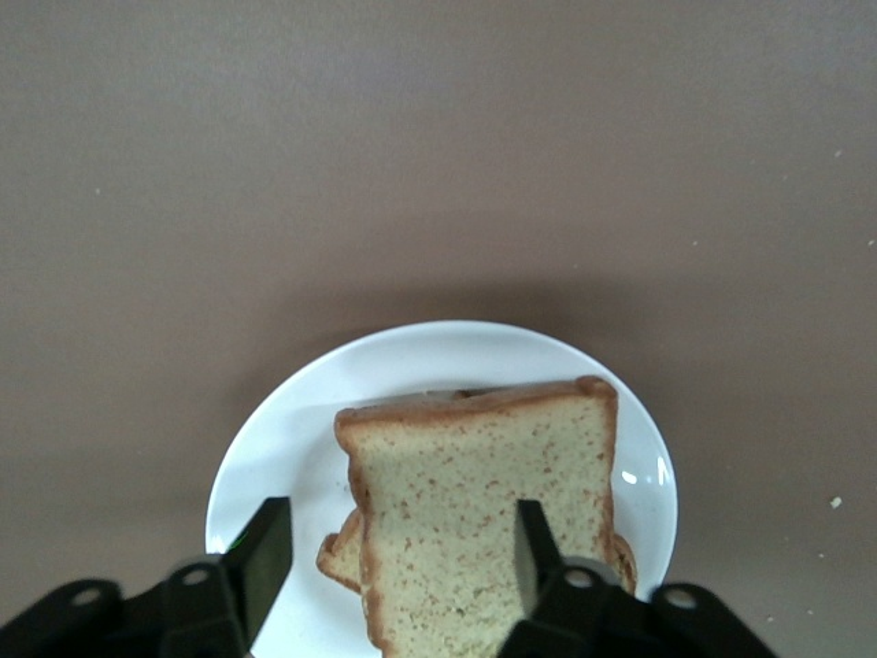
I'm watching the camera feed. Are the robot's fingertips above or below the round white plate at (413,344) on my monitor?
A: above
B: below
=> B: below
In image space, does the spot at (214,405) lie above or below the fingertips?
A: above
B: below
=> A: above
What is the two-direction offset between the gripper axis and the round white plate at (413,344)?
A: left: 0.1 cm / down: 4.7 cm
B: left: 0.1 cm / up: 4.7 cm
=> B: left: 0.1 cm / up: 4.7 cm
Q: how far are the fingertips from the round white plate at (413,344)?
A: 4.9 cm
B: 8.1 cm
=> B: 8.1 cm
